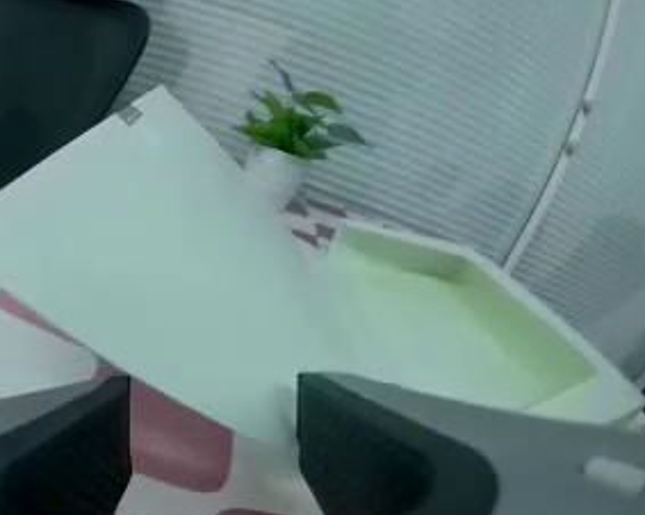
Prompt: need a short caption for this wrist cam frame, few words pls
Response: Gripper above an open white box

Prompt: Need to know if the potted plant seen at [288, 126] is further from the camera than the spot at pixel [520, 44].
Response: No.

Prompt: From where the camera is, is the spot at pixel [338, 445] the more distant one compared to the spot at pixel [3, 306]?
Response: No.

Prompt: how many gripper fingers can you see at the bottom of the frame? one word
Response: Two

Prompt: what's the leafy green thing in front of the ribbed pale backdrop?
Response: It's a small plant in a white pot.

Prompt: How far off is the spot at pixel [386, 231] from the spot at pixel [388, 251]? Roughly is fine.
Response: 28 mm.

